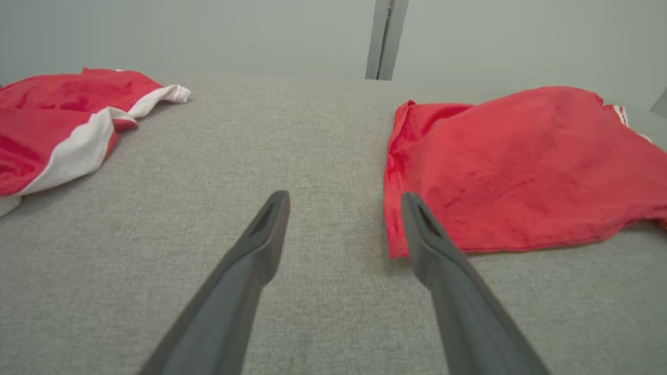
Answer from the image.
The z-distance from the camera to the surface at (465, 275) is seven centimetres.
The z-distance from the camera to the surface at (478, 53) is seventy-four centimetres.
The z-distance from the camera to the surface at (455, 131) is twenty-four centimetres.
The z-distance from the camera to the surface at (80, 25) is sixty-two centimetres.
The z-distance from the camera to the surface at (630, 189) is twenty-five centimetres.
The z-distance from the camera to the surface at (408, 293) is eighteen centimetres.
